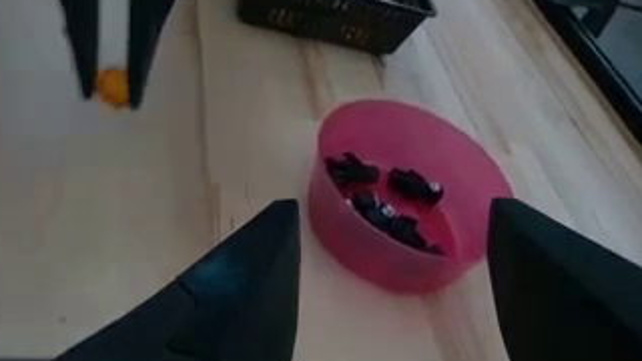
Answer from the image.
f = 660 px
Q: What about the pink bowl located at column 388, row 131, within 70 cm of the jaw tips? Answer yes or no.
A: yes
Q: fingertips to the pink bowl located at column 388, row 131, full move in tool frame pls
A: right by 2.5 cm, then down by 9.9 cm, then forward by 28.2 cm
